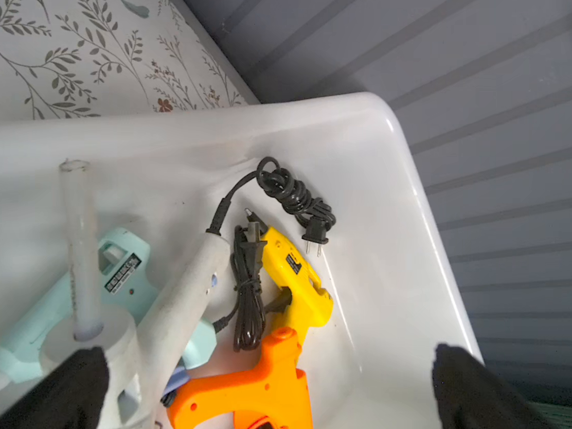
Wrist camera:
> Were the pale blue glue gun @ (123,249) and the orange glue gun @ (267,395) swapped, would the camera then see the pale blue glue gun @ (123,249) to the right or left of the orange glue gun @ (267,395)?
right
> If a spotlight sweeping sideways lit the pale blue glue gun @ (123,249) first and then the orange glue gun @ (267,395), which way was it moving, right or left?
right
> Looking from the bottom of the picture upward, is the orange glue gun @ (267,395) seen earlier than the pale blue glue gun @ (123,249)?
yes
